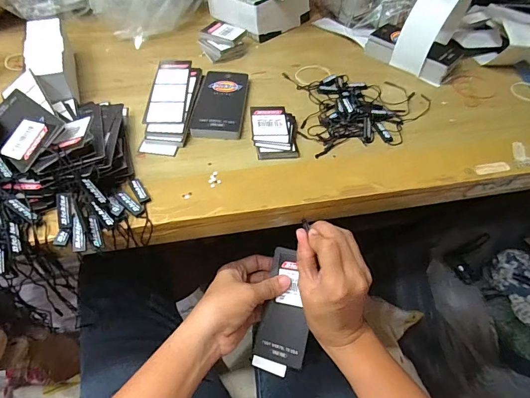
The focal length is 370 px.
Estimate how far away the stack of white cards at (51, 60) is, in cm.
40.6
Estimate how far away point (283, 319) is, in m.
0.360
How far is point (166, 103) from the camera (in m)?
0.386
